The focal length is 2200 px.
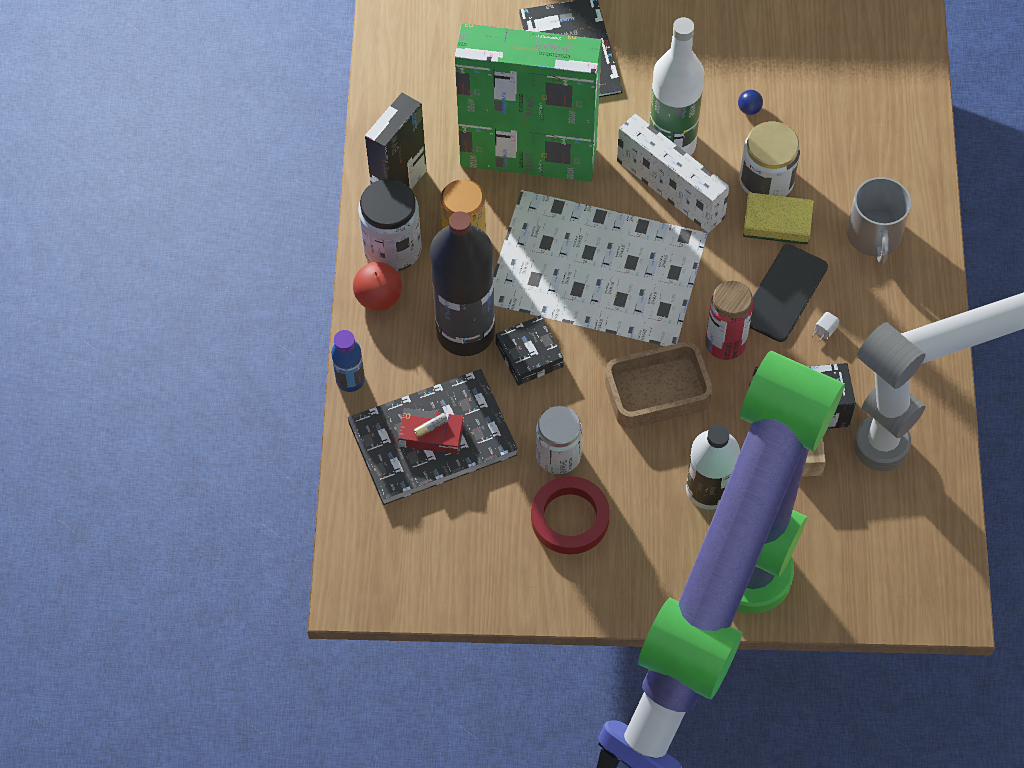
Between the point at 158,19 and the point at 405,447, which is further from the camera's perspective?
the point at 158,19

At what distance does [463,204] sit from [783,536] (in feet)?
2.37

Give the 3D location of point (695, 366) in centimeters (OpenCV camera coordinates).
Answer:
(27.2, -2.6, 326.3)

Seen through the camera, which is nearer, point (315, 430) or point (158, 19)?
point (315, 430)

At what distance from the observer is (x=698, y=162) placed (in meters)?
3.33

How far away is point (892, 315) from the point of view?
3313mm

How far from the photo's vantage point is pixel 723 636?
2637mm

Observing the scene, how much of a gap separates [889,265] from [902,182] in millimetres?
153

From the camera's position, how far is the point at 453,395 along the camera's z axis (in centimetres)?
323.4

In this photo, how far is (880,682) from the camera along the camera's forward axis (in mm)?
3768

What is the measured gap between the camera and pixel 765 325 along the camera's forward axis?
329.8cm

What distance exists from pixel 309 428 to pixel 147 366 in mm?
331

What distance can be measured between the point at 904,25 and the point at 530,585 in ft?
3.77

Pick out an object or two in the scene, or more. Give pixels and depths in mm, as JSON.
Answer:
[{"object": "battery", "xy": [430, 425], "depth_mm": 3166}]

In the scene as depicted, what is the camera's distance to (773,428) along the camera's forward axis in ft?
8.64

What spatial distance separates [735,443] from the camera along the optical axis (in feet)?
10.07

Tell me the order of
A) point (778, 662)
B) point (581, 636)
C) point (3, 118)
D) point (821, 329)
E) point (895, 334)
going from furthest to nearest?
point (3, 118) > point (778, 662) > point (821, 329) > point (581, 636) > point (895, 334)

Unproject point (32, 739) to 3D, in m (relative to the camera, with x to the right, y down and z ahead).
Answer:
(-0.812, 0.602, 3.732)
